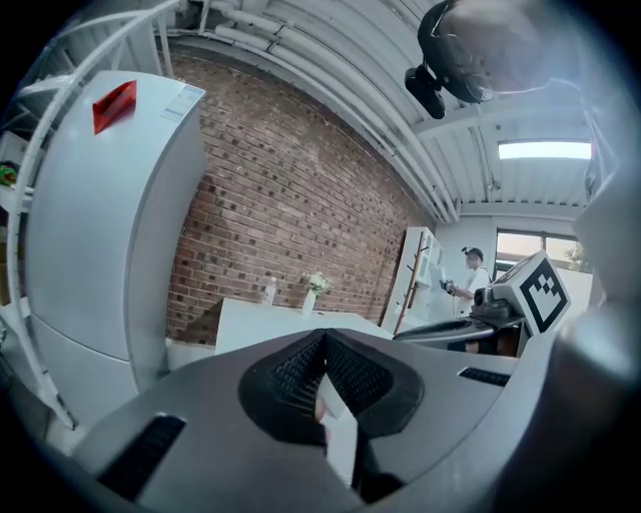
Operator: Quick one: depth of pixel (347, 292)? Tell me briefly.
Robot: Its depth is about 142.5 cm.
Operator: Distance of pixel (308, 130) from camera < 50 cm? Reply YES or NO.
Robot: NO
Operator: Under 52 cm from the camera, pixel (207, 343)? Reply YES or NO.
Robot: NO
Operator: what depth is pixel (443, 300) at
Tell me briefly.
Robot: Estimated at 204.4 cm.
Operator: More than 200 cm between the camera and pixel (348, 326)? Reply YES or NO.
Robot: NO
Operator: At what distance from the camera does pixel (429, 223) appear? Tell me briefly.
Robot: Depth: 244.7 cm.
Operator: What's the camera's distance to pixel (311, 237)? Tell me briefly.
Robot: About 115.1 cm from the camera.
